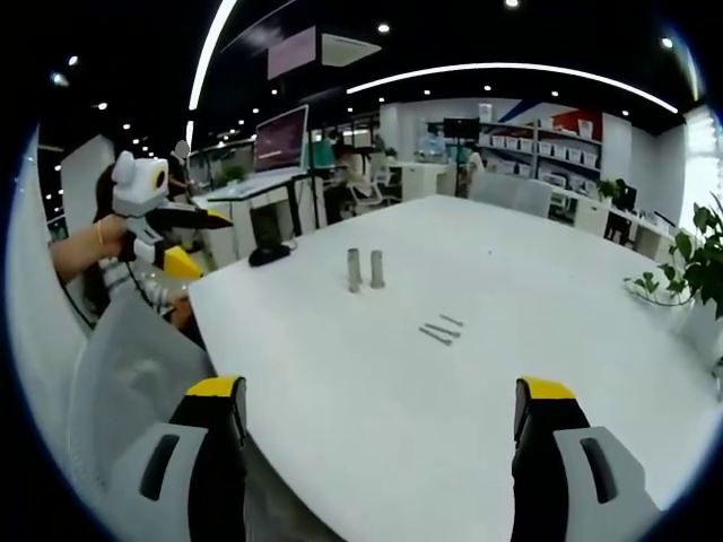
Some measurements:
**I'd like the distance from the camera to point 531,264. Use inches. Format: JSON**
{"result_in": 18.8}

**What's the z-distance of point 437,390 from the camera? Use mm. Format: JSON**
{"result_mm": 235}

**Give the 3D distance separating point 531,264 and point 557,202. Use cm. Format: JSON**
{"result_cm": 396.3}

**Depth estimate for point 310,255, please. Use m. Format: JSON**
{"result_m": 0.562}

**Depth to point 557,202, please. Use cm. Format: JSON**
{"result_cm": 305.2}

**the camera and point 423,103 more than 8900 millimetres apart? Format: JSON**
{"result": false}

